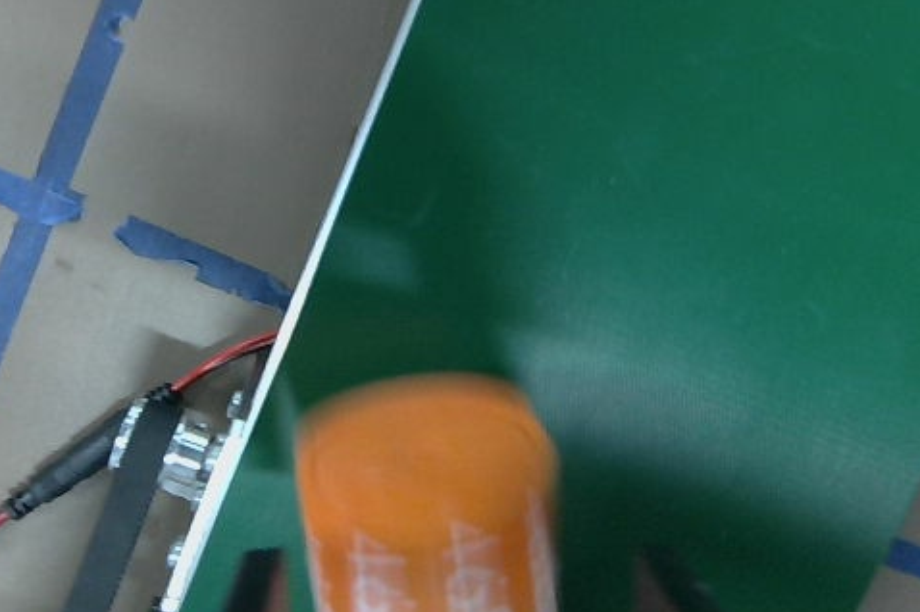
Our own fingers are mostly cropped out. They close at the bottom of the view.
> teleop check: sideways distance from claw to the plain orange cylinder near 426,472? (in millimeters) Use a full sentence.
Laterally, the plain orange cylinder near 426,472 lies away from the gripper tips by 5 mm left.
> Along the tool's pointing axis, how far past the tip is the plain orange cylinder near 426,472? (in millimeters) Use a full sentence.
The axial distance from the jaws to the plain orange cylinder near 426,472 is 13 mm.
